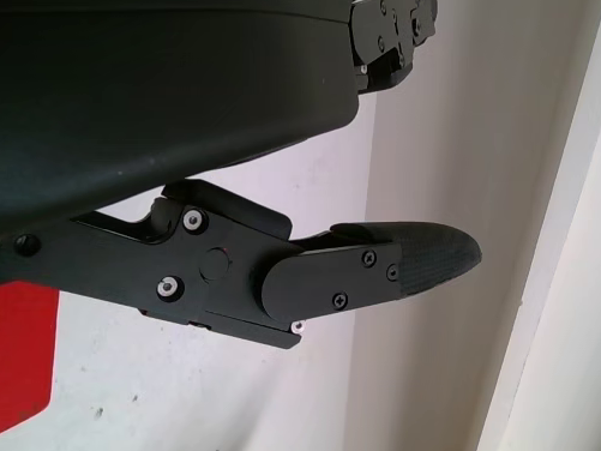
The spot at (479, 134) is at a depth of 18in.
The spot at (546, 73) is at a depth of 16in.
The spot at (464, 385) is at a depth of 22in.
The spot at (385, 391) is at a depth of 24in.
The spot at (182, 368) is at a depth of 11in.
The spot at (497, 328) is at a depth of 20in.
